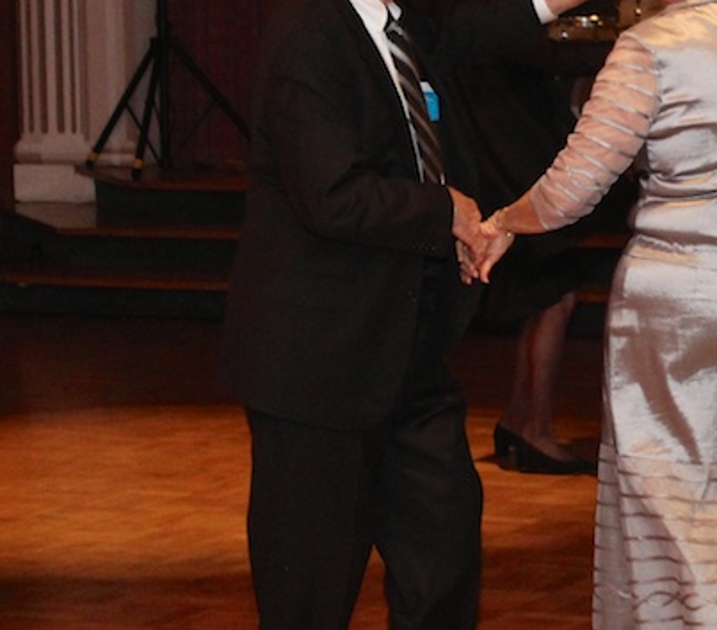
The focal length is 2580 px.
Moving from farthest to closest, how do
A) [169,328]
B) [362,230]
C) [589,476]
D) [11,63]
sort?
1. [11,63]
2. [169,328]
3. [589,476]
4. [362,230]

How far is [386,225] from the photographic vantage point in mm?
3831

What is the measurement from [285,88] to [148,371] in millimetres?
5328

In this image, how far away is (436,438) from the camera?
4129 mm

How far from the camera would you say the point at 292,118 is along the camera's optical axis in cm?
390

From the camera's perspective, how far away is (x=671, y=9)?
395 centimetres

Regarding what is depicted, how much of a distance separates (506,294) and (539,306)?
10cm

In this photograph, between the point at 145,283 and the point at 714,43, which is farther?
the point at 145,283

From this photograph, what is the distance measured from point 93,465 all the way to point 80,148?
4682 millimetres

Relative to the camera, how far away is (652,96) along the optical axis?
388cm

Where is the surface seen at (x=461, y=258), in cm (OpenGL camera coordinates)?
(16, 9, -395)

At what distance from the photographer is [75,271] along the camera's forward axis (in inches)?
429

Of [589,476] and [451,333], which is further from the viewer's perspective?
[589,476]

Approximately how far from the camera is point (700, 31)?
153 inches

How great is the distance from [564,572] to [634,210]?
79.2 inches

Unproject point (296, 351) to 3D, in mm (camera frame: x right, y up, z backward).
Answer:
(-95, -55, -3938)

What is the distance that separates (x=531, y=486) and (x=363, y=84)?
10.2ft

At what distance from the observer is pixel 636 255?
3.97 meters

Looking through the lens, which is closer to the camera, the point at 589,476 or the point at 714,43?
the point at 714,43

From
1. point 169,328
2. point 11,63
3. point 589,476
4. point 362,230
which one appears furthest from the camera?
point 11,63

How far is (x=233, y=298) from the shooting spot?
405 centimetres

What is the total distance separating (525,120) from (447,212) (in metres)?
2.84

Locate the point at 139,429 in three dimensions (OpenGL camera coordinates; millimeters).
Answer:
(-678, -355, -8007)
